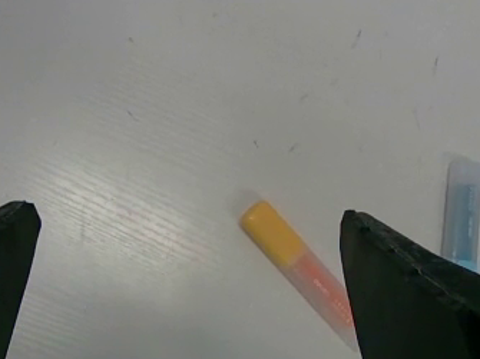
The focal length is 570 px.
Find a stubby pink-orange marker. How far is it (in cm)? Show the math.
Pixel: (262, 223)
Edge pixels: (294, 287), (322, 262)
Apparent size = sqrt((322 - 294)^2 + (287 - 262)^2) = 38 px
Actual size: about 2.5 cm
Distance from the camera = focal length * actual size / apparent size = 570 * 2.5 / 38 = 37.5 cm
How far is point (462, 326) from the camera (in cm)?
8.0
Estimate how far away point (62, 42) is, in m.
0.40
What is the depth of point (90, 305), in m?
0.36
